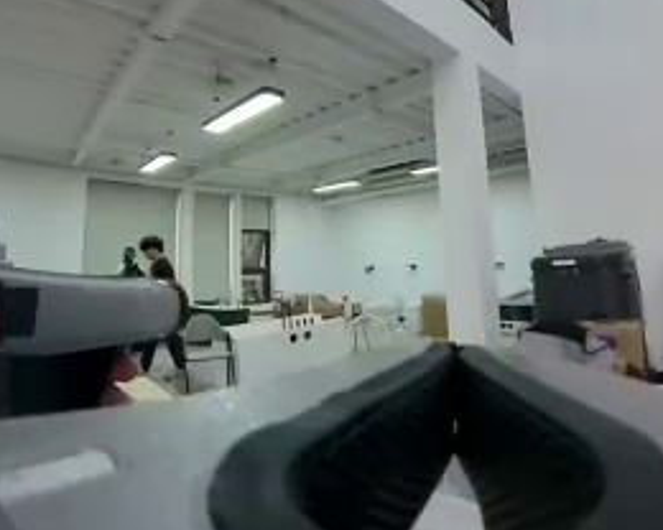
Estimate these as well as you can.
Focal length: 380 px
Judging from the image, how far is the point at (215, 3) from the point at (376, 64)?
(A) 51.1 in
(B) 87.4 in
(A)

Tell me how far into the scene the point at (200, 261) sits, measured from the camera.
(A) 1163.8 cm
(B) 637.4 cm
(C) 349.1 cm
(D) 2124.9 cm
(B)

